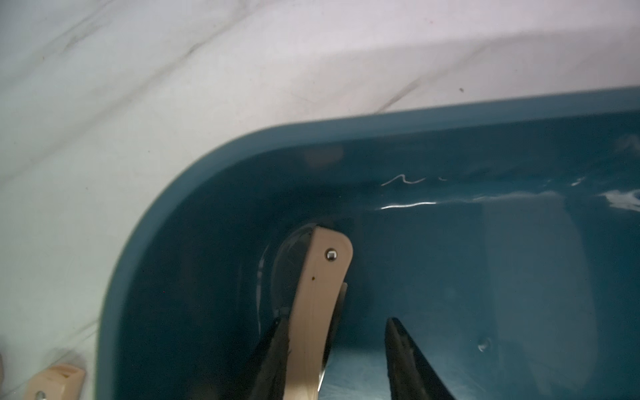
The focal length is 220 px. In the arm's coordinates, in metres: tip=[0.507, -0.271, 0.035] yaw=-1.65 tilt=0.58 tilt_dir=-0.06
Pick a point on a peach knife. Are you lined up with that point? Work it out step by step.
Peach knife: at (322, 277)
Going straight down, the gripper lands at: (331, 327)
Offset right in the image ~ -0.005 m
Offset up in the image ~ 0.020 m
Image right, in the arm's axes = (cos(yaw), sin(yaw)) = (cos(-1.65), sin(-1.65)) = (-0.079, -0.997)
Image up, in the arm's axes = (-sin(yaw), cos(yaw)) = (0.997, -0.079)
Move = offset right * image right + offset up * image up = -0.005 * (-0.079, -0.997) + 0.020 * (0.997, -0.079) = (0.020, 0.003) m
New position = tip + move = (0.507, -0.271) + (0.020, 0.003) = (0.527, -0.268) m
Length of the move = sqrt(0.020**2 + 0.003**2) = 0.02022 m
Lined up (within 0.02 m)? 0.02022 >= 0.02, so no
